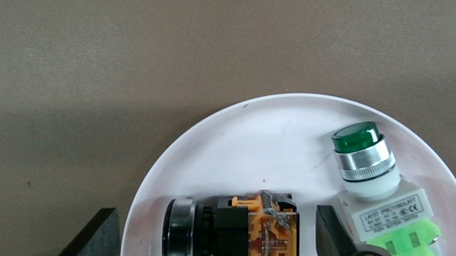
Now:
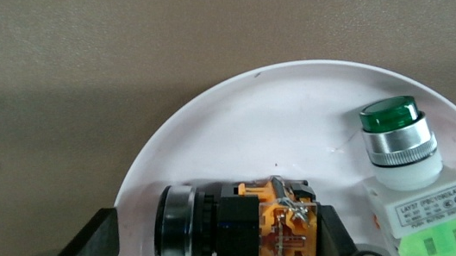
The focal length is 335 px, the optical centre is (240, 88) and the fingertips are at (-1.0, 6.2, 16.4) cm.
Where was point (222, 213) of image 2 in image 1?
[217, 222]
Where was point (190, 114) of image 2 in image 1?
[190, 139]
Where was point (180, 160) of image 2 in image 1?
[183, 177]
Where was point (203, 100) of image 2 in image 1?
[201, 127]
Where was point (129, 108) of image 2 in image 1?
[139, 133]
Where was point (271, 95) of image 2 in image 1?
[259, 121]
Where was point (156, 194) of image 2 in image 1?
[163, 206]
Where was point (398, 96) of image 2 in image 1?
[364, 121]
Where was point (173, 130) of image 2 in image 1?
[176, 152]
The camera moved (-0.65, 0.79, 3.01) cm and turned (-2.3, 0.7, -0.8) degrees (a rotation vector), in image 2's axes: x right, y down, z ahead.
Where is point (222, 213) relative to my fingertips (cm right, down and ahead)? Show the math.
Match in image 1: (217, 222)
Lens distortion: small
Corrected for the turn = (217, 222) rotated by (2.3, -0.7, 0.8) degrees = (212, 206)
Shift in x = 212 - 222 = -10 px
Pixels from centre = 212 - 240 = -28 px
Depth = (focal length * move right - pixels from centre * move ahead) / shift = (335 * (-0.65) - (-28) * 3.01) / (-10) = (-217.75 - (-84.28)) / (-10) = -133.47 / (-10) = 13.3 cm
Right of the camera = (x - centre x) * depth / focal length = (222 - 240) * 13.3 / 335 = -0.7 cm
Down from the camera = (y - centre y) * depth / focal length = (213 - 88) * 13.3 / 335 = 5.0 cm
From the fingertips = (right, down, depth) - fingertips = (-0.7, 5.0, 13.3) - (-1.0, 6.2, 16.4) = (0.3, -1.2, -3.1) cm
Would the fingertips close on that exact spot? maybe
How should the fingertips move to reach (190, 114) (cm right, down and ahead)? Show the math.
Match in image 1: (190, 139)
Lens distortion: small
Corrected for the turn = (190, 139) rotated by (2.3, -0.7, 0.8) degrees = (185, 125)
Shift in y = 125 - 114 = 11 px
Pixels from centre = 125 - 88 = 37 px
Depth = (focal length * move down - pixels from centre * move ahead) / shift = (335 * 0.79 - 37 * 3.01) / 11 = (264.65 - 111.37) / 11 = 153.28 / 11 = 13.9 cm
Right of the camera = (x - centre x) * depth / focal length = (190 - 240) * 13.9 / 335 = -2.1 cm
Down from the camera = (y - centre y) * depth / focal length = (114 - 88) * 13.9 / 335 = 1.1 cm
From the fingertips = (right, down, depth) - fingertips = (-2.1, 1.1, 13.9) - (-1.0, 6.2, 16.4) = (-1.1, -5.1, -2.5) cm
Would the fingertips close on that exact spot? no
